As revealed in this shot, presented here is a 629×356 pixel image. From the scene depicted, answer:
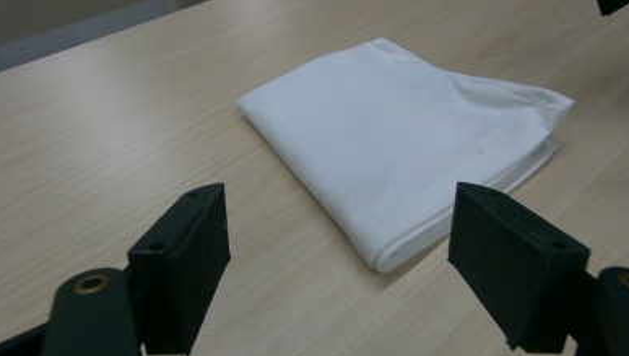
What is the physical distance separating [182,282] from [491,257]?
6.7cm

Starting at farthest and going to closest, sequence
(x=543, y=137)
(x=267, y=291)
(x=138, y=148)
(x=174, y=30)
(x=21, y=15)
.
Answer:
(x=21, y=15) → (x=174, y=30) → (x=138, y=148) → (x=543, y=137) → (x=267, y=291)

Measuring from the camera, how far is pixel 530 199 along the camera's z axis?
23.1cm

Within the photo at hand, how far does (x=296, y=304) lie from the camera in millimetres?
193

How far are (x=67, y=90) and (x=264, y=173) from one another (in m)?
0.247

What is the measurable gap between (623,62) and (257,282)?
0.389 meters

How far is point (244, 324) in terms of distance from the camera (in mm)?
187

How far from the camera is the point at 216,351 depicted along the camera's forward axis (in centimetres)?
17.8

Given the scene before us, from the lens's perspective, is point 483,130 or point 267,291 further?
point 483,130

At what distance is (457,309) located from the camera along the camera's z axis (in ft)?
0.608

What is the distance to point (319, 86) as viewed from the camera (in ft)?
0.945

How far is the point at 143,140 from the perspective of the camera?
0.293 meters

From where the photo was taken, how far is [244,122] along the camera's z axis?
30.1 cm

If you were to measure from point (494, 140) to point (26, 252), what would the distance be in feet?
1.040

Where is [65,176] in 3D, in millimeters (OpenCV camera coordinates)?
(-193, -1, 270)

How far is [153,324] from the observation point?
0.230 feet

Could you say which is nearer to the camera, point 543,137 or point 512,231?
point 512,231

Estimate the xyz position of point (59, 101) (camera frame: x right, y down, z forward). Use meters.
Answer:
(-0.249, -0.075, 0.340)

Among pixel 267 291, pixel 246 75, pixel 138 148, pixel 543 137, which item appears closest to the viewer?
pixel 267 291

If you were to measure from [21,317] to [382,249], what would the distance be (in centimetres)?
20.6

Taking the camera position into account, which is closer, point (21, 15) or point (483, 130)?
point (483, 130)

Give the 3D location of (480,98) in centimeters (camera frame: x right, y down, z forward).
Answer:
(12.4, -5.9, 26.3)

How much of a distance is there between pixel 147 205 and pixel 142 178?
3.0cm
